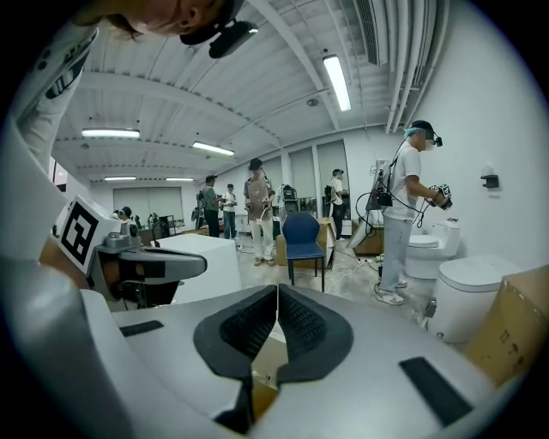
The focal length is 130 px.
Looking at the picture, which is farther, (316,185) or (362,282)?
(316,185)

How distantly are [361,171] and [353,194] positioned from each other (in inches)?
22.82

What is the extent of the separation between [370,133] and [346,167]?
1081mm

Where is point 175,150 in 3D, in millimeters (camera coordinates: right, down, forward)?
(-2887, -2019, 2813)

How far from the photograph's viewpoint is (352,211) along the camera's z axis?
9.795ft

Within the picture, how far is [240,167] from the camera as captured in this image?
4.582 m

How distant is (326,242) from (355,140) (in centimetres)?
286.8

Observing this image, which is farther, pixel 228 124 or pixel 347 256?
pixel 228 124

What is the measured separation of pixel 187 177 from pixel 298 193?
472.8 cm

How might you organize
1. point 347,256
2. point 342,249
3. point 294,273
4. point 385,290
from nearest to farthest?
point 385,290 < point 294,273 < point 347,256 < point 342,249

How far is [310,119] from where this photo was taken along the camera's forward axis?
8.368 ft

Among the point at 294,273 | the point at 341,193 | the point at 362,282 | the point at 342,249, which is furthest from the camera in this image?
the point at 341,193

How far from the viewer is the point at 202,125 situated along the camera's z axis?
2.312m

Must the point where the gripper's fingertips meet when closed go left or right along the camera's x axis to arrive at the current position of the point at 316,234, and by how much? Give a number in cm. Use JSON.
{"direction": "right", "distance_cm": 47.2}

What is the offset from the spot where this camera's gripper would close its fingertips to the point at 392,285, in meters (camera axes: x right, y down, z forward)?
(1.040, 0.524, 0.779)

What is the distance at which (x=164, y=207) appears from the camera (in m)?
4.855

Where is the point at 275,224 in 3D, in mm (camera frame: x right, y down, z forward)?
(-71, 50, 3453)

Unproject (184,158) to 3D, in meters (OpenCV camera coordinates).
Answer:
(-3.181, -2.186, 3.607)

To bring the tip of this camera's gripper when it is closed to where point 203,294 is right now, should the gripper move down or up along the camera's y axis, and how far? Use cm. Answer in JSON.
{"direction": "down", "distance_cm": 62.6}

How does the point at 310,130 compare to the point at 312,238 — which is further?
the point at 310,130

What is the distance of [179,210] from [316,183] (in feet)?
20.069

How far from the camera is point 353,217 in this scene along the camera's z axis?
297.9 cm

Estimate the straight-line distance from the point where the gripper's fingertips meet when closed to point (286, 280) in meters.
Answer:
1.580

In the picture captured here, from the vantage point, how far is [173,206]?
5.132 metres

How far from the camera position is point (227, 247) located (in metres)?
1.331

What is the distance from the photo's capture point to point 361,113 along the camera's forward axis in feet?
6.899

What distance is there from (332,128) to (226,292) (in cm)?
397.5
